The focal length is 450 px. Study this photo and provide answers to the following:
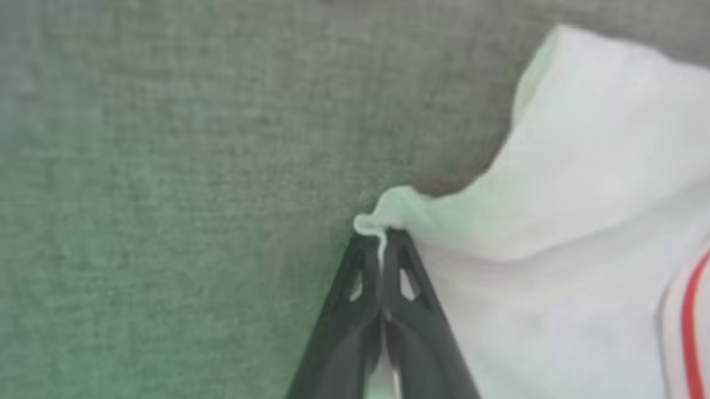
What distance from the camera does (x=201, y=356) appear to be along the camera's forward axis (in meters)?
0.09

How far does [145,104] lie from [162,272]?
30mm

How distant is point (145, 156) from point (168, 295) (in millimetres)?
26

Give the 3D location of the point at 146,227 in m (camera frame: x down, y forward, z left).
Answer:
(0.004, 0.076, 0.034)

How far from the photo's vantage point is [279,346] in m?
0.09

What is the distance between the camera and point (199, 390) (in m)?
0.09

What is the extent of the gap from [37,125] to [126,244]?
23 millimetres

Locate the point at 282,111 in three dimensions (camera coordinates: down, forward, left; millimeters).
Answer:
(-14, 72, 12)

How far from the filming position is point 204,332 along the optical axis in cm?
8.7

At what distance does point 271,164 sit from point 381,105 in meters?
0.02

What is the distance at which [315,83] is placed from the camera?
0.235 ft

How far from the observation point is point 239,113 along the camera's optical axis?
0.07 meters

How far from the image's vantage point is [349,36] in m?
0.07

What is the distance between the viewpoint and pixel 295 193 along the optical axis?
80 mm

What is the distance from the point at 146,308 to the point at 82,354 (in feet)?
0.05

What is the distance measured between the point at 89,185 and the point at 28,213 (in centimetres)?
1.1

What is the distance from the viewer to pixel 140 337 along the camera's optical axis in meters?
0.09

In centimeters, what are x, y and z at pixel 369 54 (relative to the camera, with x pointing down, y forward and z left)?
(-2.4, 7.1, -0.2)
